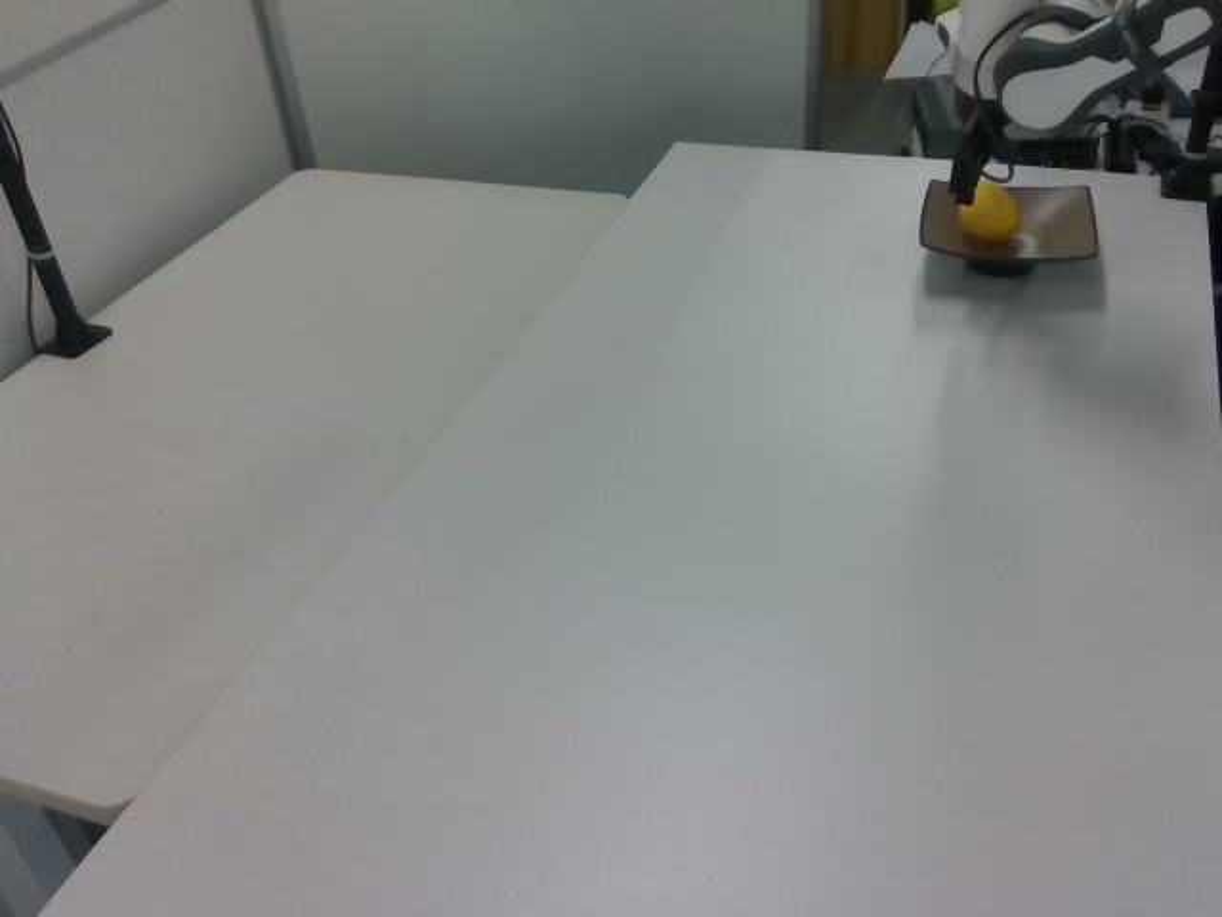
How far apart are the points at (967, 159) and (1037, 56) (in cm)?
23.3
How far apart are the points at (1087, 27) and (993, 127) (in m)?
0.212
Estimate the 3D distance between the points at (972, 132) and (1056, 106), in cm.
22.2
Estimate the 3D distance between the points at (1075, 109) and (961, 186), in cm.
25.7
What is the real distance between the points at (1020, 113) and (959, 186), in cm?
22.9
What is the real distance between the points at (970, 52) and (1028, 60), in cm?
13.8
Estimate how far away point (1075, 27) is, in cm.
111.0
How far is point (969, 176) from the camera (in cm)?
135.0
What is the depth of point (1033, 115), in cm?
113.6
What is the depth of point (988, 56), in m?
1.226
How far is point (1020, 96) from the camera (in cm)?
112.8
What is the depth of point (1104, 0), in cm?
112.2
